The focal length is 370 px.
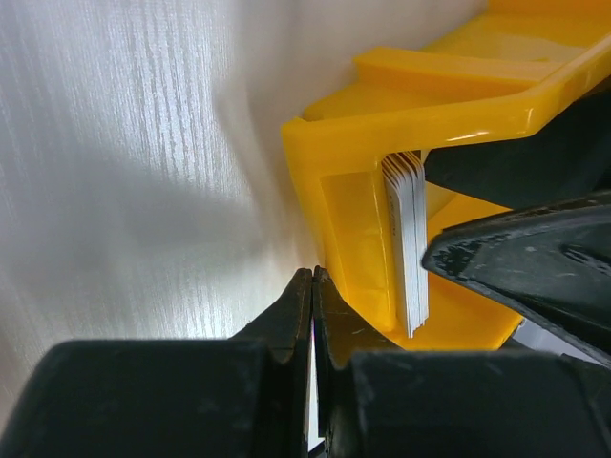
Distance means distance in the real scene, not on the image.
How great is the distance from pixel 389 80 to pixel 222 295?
10.5 cm

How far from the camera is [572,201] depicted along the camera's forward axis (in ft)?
0.305

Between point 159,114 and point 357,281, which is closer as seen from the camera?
point 159,114

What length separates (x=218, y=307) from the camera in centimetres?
15.5

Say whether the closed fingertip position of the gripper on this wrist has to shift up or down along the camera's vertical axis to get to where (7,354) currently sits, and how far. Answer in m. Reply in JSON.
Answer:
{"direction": "down", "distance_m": 0.018}

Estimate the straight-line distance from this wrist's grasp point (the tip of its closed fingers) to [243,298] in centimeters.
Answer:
3.5

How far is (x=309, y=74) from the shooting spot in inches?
5.35

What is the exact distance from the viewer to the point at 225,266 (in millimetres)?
149

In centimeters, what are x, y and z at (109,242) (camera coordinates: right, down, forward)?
(-6.2, 0.4, 11.5)

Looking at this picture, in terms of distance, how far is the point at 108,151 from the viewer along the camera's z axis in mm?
104

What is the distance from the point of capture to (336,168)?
0.108 m

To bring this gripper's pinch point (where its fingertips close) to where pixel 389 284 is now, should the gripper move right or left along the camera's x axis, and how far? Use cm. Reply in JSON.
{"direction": "right", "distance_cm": 2.9}

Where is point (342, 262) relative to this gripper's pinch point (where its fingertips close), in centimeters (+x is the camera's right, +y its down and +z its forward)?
(1.0, -0.7, -1.6)

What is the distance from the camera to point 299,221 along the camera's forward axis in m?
0.166

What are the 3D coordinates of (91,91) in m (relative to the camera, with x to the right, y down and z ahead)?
(-0.057, -0.036, 0.095)

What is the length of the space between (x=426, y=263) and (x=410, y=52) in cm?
7.9

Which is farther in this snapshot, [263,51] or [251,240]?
[251,240]

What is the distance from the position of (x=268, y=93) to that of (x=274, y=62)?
1.0 centimetres

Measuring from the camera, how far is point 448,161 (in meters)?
0.151

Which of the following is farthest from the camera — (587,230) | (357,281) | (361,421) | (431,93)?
(357,281)

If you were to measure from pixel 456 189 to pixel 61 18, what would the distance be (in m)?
0.142

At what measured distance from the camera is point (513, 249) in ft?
0.324

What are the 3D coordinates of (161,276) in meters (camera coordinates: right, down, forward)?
(-0.053, 0.017, 0.132)

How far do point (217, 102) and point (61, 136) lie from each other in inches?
1.76

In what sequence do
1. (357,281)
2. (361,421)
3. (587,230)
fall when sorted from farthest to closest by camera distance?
(357,281) > (587,230) > (361,421)
